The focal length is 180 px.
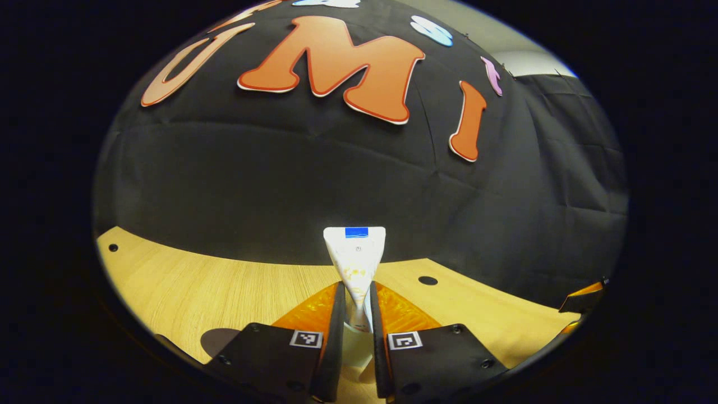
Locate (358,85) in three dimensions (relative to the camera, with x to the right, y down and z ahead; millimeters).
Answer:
(-3, -280, 288)

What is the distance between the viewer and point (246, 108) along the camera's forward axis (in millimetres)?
230

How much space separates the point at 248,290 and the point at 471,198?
718mm

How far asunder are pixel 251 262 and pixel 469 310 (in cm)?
54.7

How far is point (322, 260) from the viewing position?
1.434 ft

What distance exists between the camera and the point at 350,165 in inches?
14.05

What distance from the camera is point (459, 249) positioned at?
2.057ft

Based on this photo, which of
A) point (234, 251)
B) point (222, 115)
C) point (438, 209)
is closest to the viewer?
point (222, 115)

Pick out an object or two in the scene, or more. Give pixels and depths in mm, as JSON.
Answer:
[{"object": "toothpaste", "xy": [356, 258], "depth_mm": 138}]

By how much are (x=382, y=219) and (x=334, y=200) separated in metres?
0.14

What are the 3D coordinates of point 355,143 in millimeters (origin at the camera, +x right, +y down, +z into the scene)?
(-7, -145, 342)

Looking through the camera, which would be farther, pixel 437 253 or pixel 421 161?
pixel 437 253

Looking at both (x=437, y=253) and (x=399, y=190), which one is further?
(x=437, y=253)

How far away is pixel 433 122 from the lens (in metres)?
0.39

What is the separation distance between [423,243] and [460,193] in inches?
8.88

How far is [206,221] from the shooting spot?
0.28 m

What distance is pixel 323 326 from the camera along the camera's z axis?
7.5 cm

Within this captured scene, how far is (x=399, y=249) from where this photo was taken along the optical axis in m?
0.53
